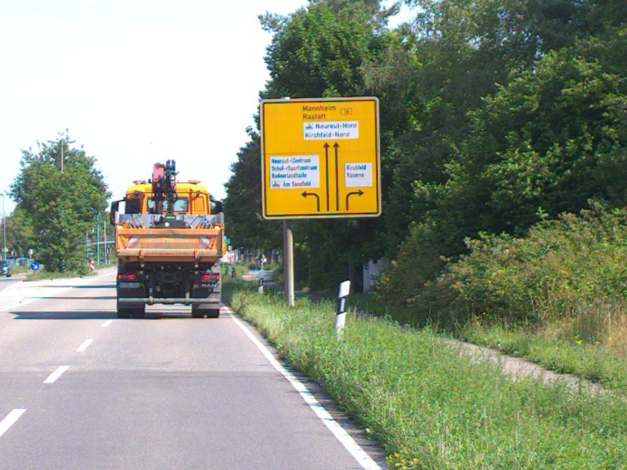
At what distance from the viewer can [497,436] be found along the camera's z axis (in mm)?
15321

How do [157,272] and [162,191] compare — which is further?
[162,191]

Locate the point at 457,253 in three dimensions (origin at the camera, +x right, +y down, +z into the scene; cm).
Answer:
(333, 44, 5187)

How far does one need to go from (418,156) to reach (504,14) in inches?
208

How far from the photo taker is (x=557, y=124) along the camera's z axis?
168 ft

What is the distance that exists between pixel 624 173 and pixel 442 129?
28690 mm

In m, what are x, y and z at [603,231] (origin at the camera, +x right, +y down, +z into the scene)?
(5.68, -0.06, 44.29)

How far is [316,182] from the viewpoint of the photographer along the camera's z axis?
6111cm

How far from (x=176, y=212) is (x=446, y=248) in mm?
7795

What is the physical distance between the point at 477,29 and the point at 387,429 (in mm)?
55184

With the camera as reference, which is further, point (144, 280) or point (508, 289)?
point (144, 280)

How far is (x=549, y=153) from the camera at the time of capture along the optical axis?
49707 mm

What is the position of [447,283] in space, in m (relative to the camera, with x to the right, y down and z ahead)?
(2.97, 1.06, 49.70)

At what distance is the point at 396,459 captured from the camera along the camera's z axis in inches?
672

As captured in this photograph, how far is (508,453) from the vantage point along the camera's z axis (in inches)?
578

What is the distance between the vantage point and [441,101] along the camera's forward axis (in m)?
78.2

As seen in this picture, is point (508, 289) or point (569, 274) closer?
point (569, 274)

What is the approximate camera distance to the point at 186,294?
175ft

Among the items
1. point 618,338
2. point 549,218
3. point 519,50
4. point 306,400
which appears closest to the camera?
point 306,400

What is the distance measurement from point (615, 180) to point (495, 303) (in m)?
4.52

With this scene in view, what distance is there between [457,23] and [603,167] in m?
27.8

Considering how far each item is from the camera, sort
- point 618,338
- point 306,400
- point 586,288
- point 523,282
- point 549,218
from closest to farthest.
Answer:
point 306,400 → point 618,338 → point 586,288 → point 523,282 → point 549,218

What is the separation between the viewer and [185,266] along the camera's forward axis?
5236 centimetres
